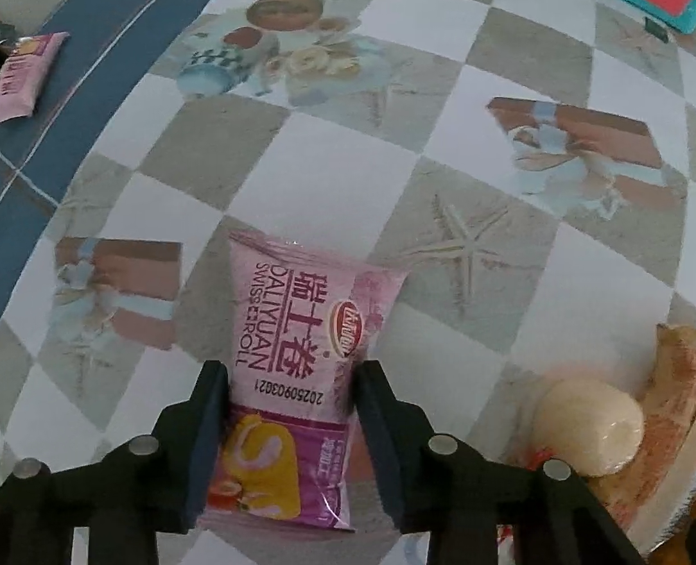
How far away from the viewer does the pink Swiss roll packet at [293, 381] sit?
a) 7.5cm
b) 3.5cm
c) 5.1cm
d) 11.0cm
d)
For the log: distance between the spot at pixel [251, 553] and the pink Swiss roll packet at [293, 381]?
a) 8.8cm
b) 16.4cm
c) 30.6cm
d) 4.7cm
a)
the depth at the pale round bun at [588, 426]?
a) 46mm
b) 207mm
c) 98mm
c)
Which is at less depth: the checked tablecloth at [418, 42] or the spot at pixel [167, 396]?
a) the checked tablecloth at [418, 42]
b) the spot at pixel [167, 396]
b)
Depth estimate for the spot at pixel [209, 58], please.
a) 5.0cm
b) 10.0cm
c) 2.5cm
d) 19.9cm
d)
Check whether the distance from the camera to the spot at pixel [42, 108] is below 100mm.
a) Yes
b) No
b)
